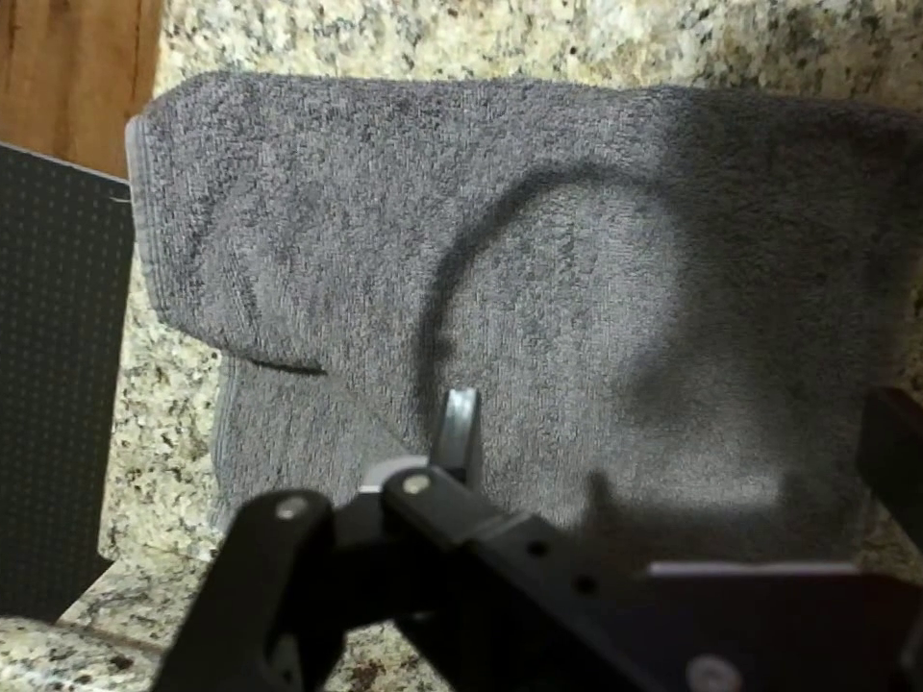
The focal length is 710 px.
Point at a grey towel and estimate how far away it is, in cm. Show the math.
Position in the image: (358, 211)
Edge pixels: (150, 300), (899, 333)
Size in pixels = sqrt((899 - 150)^2 + (333 - 300)^2) = 750 px
Real size ≈ 39.2 cm
Distance from the camera = focal length * real size / size in pixels = 710 * 39.2 / 750 = 37.1 cm
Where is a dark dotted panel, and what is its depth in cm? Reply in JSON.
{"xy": [11, 384], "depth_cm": 134.3}
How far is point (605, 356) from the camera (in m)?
0.39
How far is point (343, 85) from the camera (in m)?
0.36
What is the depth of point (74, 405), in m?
1.35
